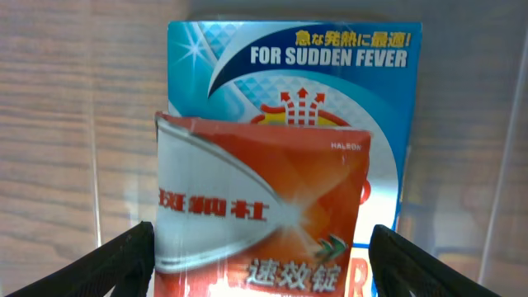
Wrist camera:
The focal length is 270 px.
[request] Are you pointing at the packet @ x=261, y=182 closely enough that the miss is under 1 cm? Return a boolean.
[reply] false
